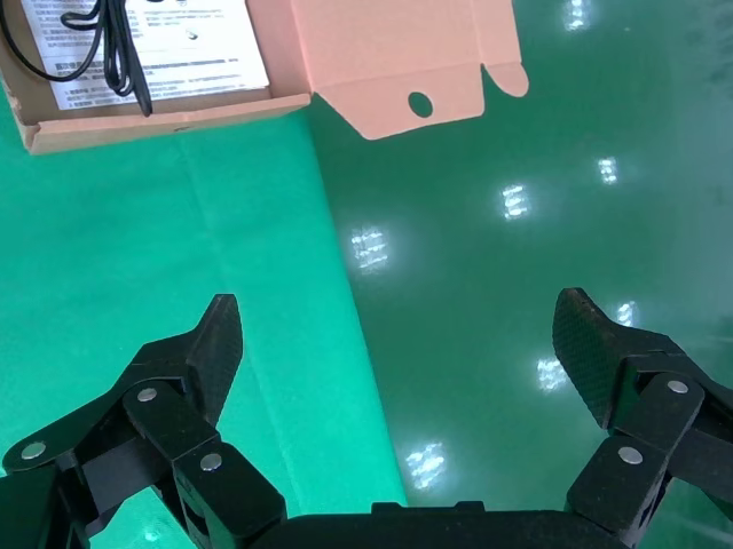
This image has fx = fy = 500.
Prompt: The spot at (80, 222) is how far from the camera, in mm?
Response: 316 millimetres from the camera.

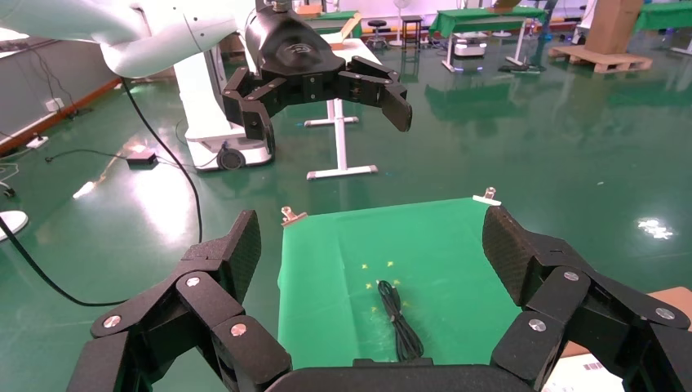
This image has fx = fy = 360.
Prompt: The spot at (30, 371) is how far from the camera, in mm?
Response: 662 millimetres from the camera.

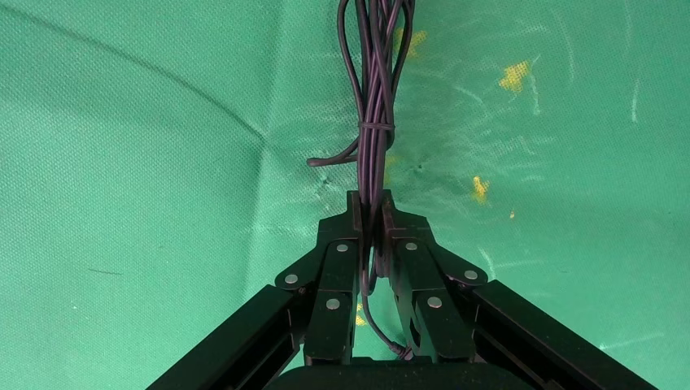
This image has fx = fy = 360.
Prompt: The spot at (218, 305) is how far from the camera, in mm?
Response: 193 millimetres from the camera.

